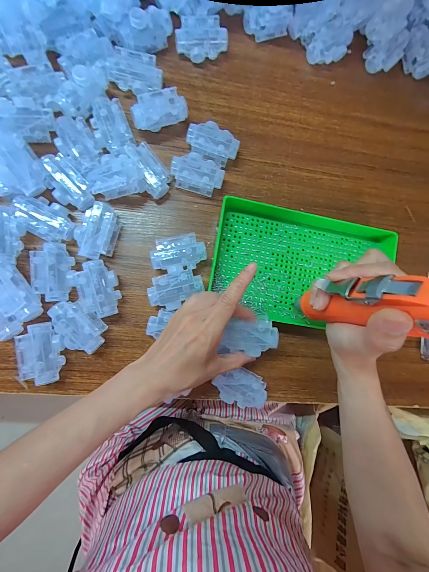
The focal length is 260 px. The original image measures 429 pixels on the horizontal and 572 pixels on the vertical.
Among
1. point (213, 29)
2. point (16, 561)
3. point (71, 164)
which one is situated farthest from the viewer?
point (16, 561)

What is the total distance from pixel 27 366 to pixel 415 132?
63.6cm

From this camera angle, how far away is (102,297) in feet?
1.037

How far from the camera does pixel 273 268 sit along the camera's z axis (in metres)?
0.361

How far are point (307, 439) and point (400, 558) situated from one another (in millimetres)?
271

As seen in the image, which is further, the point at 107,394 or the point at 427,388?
the point at 427,388

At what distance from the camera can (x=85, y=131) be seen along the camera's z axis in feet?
1.075

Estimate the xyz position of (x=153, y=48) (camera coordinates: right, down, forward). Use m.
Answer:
(-0.082, -0.324, 0.359)

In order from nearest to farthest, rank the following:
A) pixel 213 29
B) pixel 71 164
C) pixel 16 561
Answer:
pixel 71 164 < pixel 213 29 < pixel 16 561

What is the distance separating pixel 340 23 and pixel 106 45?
0.330m

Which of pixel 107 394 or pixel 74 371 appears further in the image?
pixel 74 371

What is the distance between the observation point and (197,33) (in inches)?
13.87

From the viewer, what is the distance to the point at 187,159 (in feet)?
1.141

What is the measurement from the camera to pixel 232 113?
0.380 meters

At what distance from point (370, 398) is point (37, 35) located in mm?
537

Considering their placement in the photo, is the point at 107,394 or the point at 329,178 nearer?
the point at 107,394

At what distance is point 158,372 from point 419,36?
0.604m

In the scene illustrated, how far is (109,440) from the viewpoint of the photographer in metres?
0.408

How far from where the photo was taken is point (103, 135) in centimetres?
33.1

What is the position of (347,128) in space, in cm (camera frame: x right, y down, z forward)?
(20.4, -24.0, 40.3)

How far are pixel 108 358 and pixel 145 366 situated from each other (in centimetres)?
9.6

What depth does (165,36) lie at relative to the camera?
35.3 cm

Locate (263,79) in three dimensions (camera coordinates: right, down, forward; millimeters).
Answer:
(72, -303, 387)
